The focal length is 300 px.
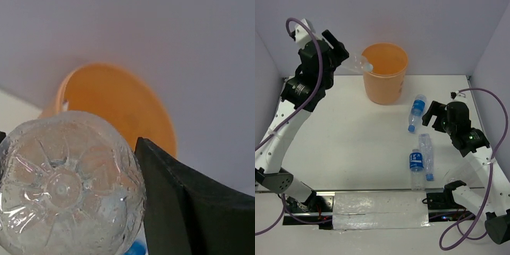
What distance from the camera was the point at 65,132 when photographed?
132mm

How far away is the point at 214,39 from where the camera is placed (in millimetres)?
519

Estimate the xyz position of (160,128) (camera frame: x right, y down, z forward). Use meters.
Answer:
(0.059, 0.002, 0.582)

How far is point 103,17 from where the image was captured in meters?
0.491

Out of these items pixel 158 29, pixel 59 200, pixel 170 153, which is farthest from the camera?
pixel 170 153

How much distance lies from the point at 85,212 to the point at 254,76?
1.768 feet

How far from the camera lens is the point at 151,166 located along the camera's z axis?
116mm

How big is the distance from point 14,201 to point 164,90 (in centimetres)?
53.2

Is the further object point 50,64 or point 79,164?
point 50,64

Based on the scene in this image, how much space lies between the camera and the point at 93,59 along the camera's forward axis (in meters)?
0.566

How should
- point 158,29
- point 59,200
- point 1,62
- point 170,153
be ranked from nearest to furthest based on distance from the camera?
point 59,200 < point 158,29 < point 170,153 < point 1,62

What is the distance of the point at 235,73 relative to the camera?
581 millimetres

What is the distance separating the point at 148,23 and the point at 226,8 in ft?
0.383

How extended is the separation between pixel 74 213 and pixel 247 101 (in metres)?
0.587

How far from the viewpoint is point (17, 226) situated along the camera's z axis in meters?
0.117

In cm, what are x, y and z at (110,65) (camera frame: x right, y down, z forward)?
(-3.1, -10.7, 52.4)

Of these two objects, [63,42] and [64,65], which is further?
[64,65]

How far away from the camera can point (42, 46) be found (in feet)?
1.790

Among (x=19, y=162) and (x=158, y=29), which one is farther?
(x=158, y=29)

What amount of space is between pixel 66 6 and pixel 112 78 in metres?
0.151

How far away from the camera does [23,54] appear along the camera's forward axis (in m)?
0.564

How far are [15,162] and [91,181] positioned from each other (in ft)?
0.109

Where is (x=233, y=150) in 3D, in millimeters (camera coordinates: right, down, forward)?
(257, 54, 792)
